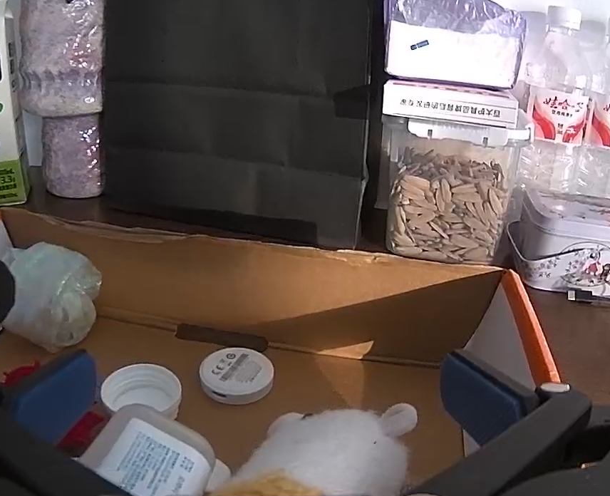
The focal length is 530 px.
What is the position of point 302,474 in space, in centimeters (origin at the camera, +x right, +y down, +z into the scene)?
(0.0, 7.7, 17.0)

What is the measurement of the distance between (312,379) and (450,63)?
0.786 feet

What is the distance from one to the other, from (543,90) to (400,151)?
15.1 centimetres

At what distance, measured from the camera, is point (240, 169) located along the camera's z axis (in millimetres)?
464

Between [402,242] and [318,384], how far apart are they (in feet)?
0.609

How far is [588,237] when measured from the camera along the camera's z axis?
14.99 inches

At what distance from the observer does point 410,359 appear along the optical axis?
311mm

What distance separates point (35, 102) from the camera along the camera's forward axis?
0.473 metres

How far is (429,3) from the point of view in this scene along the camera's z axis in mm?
344

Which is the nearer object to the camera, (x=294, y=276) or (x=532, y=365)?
(x=532, y=365)

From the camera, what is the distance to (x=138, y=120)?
47.5cm

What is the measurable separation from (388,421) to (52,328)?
19.4cm

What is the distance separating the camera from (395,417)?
0.205 m

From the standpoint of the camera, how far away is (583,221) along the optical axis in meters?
0.381

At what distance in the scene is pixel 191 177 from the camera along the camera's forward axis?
1.573 feet

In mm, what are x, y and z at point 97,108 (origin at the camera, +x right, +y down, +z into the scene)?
(-205, -138, 485)

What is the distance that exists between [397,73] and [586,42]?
0.209m

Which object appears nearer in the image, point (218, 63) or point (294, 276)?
point (294, 276)

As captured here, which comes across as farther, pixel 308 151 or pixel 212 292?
pixel 308 151

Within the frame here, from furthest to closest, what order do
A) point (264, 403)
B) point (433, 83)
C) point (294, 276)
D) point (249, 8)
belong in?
point (249, 8) → point (433, 83) → point (294, 276) → point (264, 403)

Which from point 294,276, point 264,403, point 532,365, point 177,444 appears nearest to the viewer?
point 177,444

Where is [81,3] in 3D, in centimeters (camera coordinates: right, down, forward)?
(-21.2, -23.4, 43.7)

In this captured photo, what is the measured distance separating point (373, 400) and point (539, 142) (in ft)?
0.963
